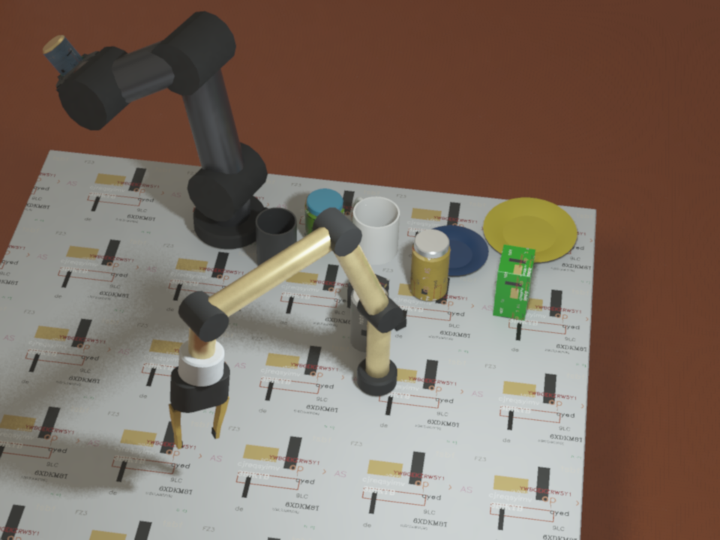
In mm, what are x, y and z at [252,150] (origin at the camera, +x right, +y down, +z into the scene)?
(-205, -228, 3005)

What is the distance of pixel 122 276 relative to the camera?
299.0 centimetres

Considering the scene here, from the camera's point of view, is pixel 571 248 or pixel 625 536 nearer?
pixel 571 248

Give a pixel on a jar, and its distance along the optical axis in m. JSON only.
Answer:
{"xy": [430, 265], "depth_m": 2.886}

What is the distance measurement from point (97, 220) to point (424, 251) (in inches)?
26.60

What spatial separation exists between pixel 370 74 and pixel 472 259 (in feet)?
5.939

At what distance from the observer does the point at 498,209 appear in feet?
10.247

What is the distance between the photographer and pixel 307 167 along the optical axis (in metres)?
4.435

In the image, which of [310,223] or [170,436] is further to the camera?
[310,223]

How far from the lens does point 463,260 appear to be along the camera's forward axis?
3034 mm

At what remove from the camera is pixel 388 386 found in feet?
9.111

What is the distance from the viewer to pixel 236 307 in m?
2.409

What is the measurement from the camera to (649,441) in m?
3.759

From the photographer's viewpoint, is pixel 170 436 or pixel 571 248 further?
pixel 571 248

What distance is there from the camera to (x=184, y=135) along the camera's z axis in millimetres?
4523

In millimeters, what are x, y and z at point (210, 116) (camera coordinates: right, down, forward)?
(-273, -280, 2873)

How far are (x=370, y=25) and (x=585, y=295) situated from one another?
2138 millimetres

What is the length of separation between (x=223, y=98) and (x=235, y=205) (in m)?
0.210
